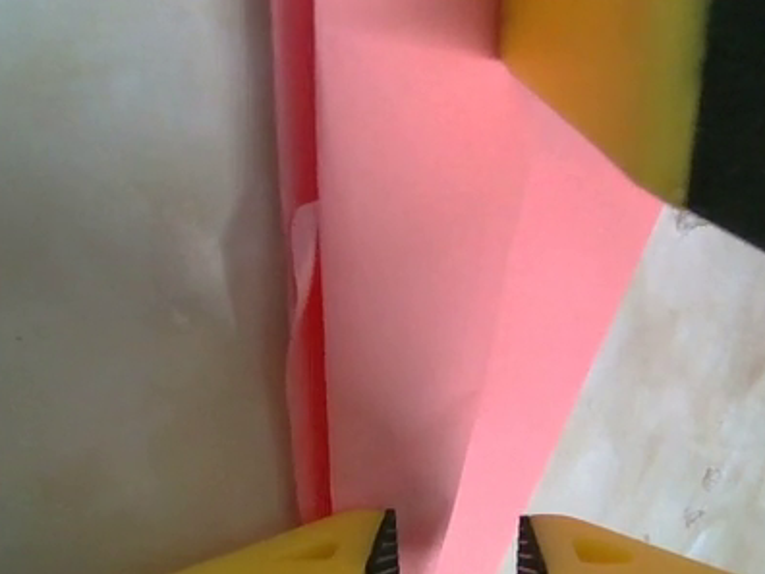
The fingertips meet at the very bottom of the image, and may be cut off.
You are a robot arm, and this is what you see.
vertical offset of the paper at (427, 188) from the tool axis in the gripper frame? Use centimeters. 3.8 centimeters up
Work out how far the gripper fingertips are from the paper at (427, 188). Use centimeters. approx. 4.6 centimeters
